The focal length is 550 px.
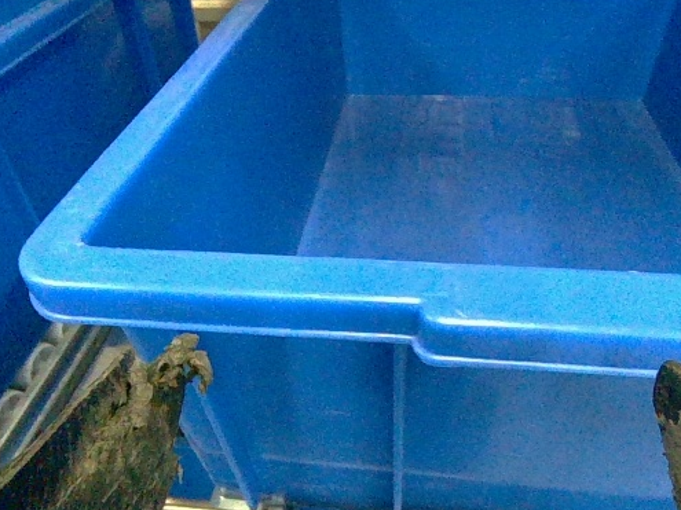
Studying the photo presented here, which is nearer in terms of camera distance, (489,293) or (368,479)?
(489,293)

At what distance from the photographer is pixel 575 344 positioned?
4.81 inches

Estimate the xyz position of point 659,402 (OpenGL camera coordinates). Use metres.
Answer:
(0.063, -0.029, -0.104)

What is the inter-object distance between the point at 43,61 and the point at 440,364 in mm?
311

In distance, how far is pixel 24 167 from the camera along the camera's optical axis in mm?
322

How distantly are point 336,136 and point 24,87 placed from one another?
0.281 m

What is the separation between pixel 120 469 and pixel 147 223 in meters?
0.121

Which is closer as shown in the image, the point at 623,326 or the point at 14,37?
the point at 623,326

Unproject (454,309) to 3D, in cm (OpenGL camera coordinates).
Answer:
(2.7, -1.3, -12.7)

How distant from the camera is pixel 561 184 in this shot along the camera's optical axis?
455 millimetres

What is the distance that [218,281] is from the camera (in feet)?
0.455

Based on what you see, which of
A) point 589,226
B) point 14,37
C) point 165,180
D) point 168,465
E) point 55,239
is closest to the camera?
point 168,465

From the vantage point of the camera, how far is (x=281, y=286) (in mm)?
136

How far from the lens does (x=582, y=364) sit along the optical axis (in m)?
0.126

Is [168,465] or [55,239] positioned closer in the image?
[168,465]

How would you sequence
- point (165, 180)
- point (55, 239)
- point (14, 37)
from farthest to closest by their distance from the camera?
point (14, 37)
point (165, 180)
point (55, 239)

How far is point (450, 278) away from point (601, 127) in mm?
466

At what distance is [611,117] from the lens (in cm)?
52.9

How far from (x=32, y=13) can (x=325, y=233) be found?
23.4cm

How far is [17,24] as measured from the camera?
1.032ft

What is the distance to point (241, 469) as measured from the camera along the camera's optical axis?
0.226 m

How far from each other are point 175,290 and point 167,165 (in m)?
0.079

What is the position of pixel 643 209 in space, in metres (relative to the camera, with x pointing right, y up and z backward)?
(0.243, 0.036, -0.423)
